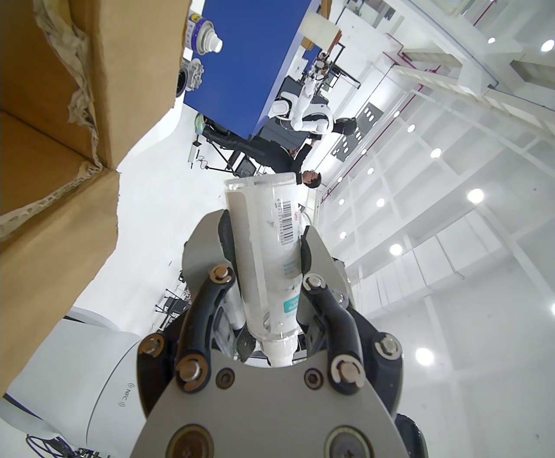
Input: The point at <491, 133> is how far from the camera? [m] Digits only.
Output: 5.10
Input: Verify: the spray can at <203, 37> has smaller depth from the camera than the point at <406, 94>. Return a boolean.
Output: True
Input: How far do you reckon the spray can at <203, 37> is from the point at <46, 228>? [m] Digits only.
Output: 0.31
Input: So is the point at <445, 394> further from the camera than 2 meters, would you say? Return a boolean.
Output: True
